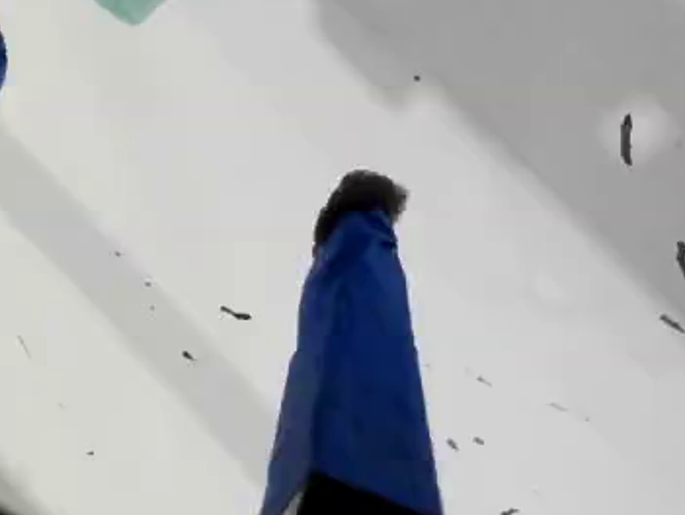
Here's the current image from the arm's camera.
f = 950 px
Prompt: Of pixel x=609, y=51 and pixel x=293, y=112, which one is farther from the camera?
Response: pixel x=293, y=112

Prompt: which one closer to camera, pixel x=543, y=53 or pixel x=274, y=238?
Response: pixel x=543, y=53

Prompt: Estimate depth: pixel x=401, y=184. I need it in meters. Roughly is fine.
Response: 0.23 m

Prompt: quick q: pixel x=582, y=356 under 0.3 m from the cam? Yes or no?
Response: yes

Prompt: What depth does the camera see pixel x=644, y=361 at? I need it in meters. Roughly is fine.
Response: 0.23 m

